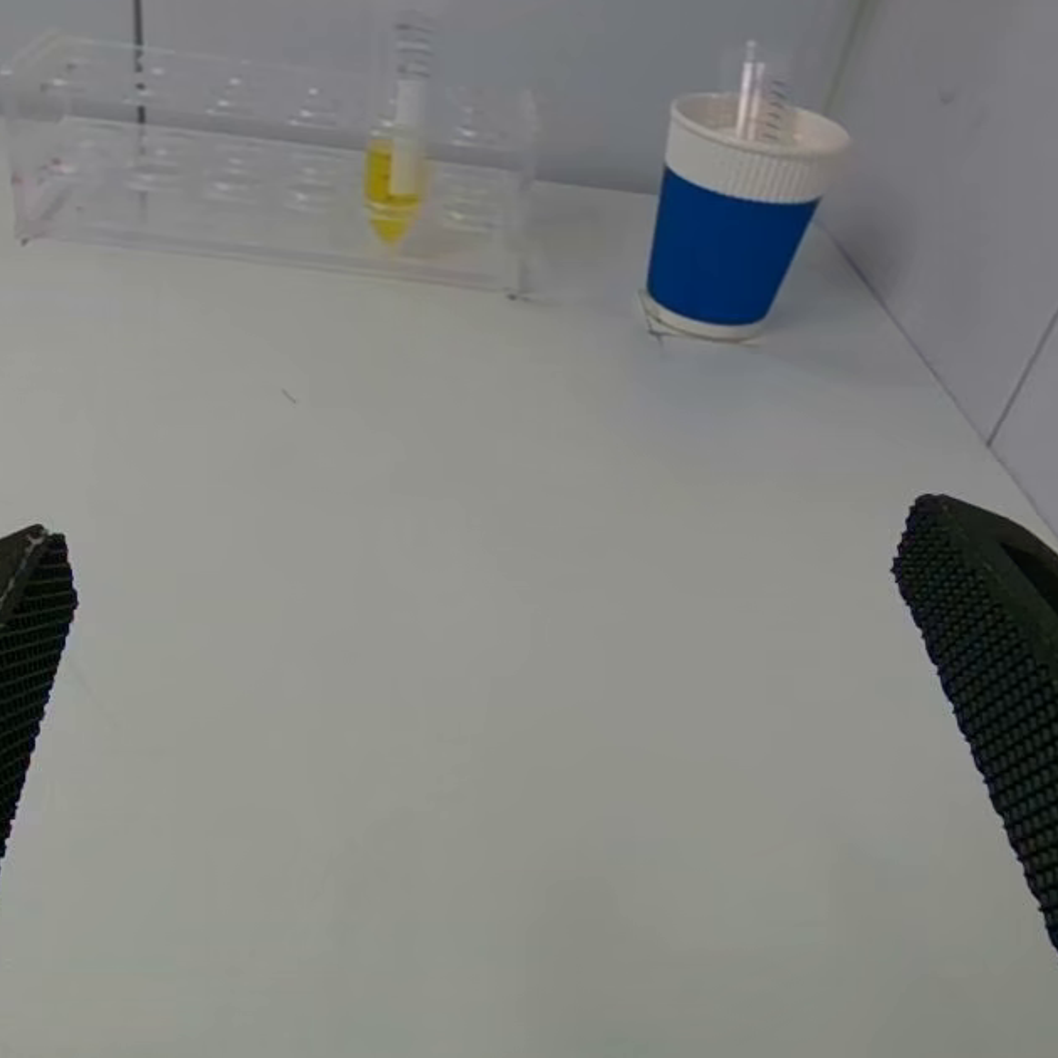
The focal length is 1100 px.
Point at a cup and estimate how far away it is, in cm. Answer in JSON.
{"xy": [746, 185], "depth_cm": 45.6}
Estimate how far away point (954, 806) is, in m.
0.294
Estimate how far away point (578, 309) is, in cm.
51.7
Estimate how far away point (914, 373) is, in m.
0.508
